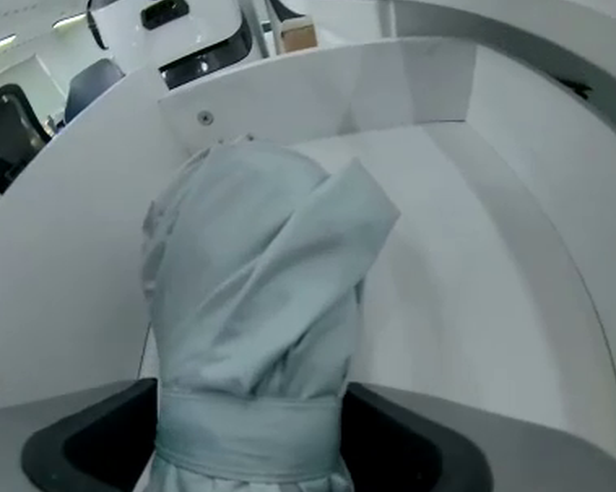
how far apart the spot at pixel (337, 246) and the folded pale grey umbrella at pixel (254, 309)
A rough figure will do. 30 mm
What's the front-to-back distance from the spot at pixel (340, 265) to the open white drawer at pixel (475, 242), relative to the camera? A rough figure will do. 72 mm
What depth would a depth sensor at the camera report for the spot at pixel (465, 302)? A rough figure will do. 126 mm
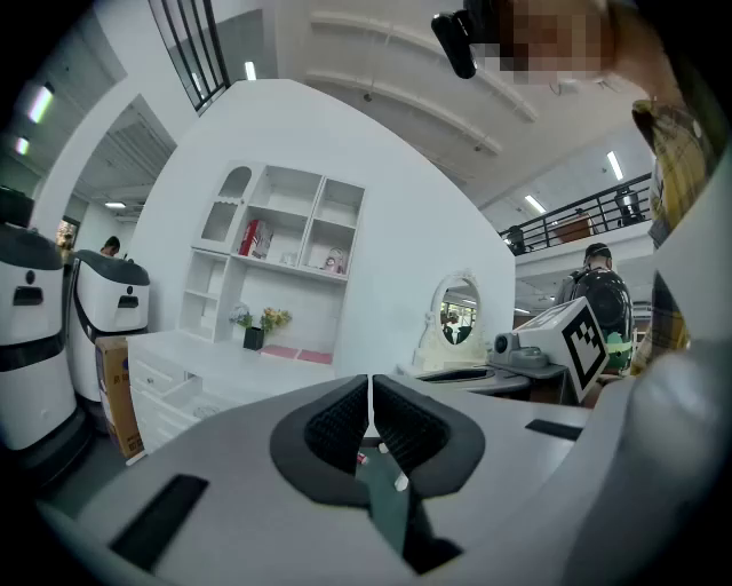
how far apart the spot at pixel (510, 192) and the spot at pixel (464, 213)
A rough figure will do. 4249 mm
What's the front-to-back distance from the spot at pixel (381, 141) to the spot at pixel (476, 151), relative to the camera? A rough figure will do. 2049 mm
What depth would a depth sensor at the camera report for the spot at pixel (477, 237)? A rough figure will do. 1576 mm
